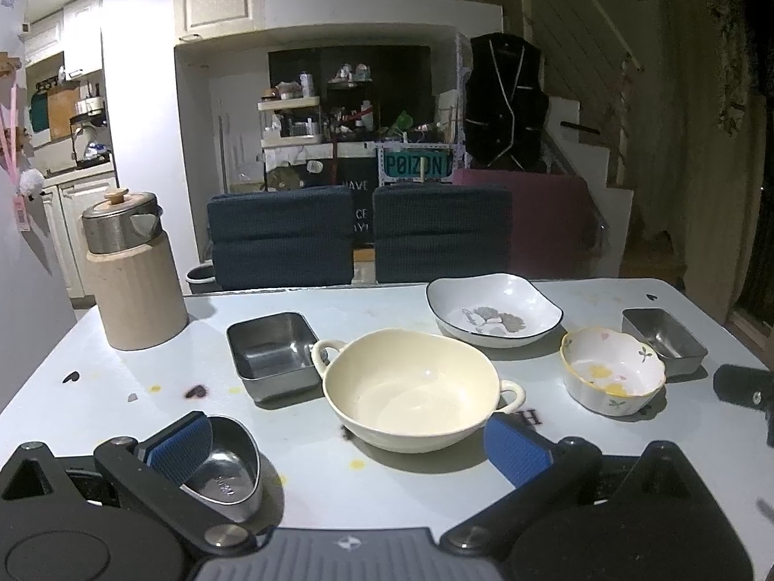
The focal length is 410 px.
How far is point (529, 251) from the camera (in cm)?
194.6
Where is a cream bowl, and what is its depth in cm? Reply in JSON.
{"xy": [409, 390], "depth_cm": 47.9}
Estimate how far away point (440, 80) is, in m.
1.995
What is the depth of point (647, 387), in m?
0.403
